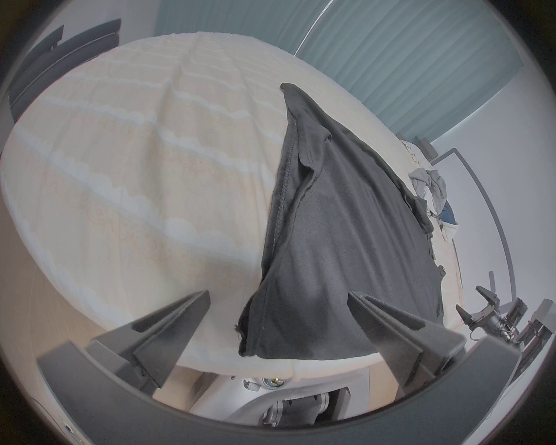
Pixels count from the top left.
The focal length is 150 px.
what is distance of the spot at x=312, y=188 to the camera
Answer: ~6.1 inches.
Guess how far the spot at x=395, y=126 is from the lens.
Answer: ~46.5 inches.
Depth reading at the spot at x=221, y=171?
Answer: ~4.8 inches.
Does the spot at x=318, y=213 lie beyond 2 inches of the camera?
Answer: Yes.
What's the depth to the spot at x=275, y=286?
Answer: ~4.2 inches.
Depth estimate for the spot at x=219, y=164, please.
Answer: ~4.9 inches.
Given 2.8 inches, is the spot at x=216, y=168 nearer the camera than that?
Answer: No.
